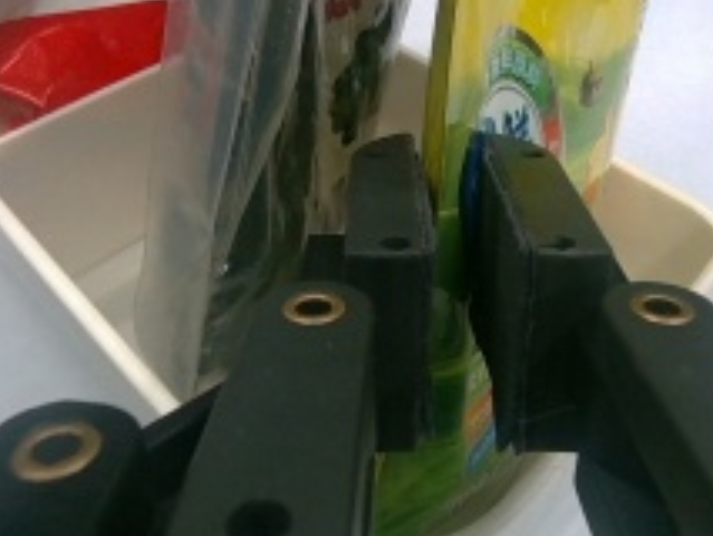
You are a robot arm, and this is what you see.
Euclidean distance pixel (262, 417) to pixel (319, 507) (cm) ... 1
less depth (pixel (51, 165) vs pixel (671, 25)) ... pixel (51, 165)
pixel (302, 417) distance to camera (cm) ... 6
